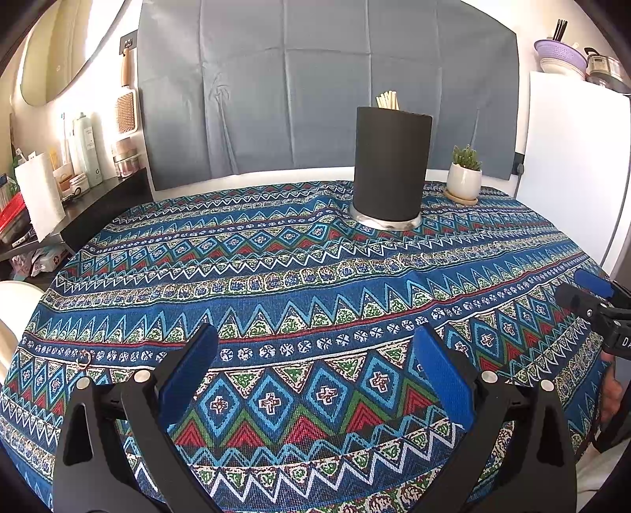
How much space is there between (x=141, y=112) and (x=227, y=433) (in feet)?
2.235

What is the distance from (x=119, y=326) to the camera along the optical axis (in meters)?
0.174

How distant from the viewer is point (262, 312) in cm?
20.4

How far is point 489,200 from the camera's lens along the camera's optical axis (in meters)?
0.464

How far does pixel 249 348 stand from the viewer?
0.172 metres

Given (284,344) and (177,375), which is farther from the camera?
(284,344)

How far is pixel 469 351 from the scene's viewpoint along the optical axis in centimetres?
15.8

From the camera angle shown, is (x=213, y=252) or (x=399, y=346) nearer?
(x=399, y=346)

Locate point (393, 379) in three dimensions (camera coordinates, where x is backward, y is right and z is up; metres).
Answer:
(-0.148, 0.055, -0.085)

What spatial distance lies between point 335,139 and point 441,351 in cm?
56.7

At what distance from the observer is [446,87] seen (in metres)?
0.476

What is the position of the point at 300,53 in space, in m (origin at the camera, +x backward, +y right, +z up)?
(-0.410, -0.032, 0.466)

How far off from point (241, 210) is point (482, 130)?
74.6cm

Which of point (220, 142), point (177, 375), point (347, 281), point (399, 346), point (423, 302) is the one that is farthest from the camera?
point (220, 142)

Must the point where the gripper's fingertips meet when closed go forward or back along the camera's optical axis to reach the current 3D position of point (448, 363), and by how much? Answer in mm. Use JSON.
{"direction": "back", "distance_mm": 55}

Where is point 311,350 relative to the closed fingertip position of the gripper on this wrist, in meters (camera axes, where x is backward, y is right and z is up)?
(-0.041, -0.002, -0.034)

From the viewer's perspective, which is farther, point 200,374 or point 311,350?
point 311,350

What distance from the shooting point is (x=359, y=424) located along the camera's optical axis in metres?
0.122

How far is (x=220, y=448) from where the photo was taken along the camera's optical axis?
4.12 inches

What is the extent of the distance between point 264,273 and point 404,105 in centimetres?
55.9

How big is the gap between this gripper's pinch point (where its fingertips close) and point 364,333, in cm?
7.1

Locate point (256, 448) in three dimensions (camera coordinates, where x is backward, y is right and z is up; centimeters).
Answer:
(-10.8, -3.4, -11.4)

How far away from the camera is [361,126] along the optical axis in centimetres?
29.3

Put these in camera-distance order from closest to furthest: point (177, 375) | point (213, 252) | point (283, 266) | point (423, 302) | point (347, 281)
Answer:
point (177, 375) → point (423, 302) → point (347, 281) → point (283, 266) → point (213, 252)

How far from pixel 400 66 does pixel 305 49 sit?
0.239m

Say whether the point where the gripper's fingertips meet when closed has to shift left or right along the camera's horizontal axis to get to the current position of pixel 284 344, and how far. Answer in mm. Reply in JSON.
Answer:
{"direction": "left", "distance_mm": 22}

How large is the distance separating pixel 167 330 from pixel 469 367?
0.220m
